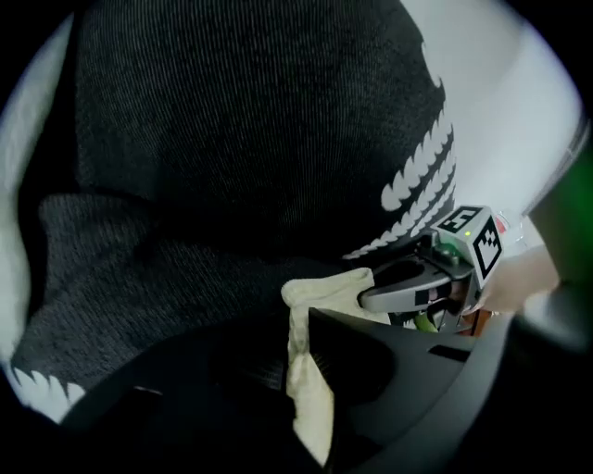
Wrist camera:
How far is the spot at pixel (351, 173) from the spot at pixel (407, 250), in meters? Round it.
Looks like 0.25 meters.

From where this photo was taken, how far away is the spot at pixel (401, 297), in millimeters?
Its depth is about 120 millimeters.

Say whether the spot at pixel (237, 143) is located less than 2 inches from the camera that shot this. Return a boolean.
false

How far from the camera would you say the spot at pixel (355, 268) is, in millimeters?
Looks like 239 millimeters.

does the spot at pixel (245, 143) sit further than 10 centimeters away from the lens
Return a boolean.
false

